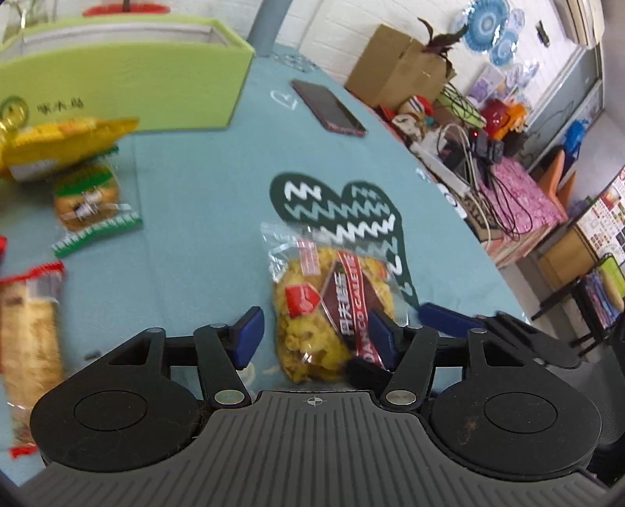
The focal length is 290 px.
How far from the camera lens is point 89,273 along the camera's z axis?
0.14 meters

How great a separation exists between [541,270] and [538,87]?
1554 millimetres

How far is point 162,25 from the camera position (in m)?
0.25

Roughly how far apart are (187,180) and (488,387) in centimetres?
23.9

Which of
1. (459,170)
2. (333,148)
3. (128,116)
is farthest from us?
(459,170)

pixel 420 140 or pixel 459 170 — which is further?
pixel 420 140

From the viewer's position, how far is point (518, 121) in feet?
4.34

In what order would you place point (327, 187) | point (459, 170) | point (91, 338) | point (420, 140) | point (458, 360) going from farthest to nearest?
point (420, 140) > point (459, 170) > point (327, 187) > point (91, 338) > point (458, 360)

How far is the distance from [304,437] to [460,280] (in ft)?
0.98

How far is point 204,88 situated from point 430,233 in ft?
0.95

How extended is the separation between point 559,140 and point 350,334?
3.21 metres

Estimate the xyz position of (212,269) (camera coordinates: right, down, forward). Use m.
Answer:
(-0.070, 0.017, 0.183)

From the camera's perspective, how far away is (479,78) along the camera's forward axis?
1.06 meters

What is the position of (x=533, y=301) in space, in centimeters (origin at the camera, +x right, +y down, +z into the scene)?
(179.8, 48.5, 191.5)

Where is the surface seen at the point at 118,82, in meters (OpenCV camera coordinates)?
(-0.168, -0.136, 0.173)

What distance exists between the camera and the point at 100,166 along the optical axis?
0.16m

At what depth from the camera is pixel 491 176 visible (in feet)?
2.82

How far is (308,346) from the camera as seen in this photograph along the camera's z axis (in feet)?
0.45

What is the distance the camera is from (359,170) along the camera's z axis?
1.134ft

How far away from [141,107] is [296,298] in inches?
8.69

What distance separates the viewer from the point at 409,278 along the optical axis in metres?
0.26

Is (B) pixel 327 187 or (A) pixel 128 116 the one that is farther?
(B) pixel 327 187

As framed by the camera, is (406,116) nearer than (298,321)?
No
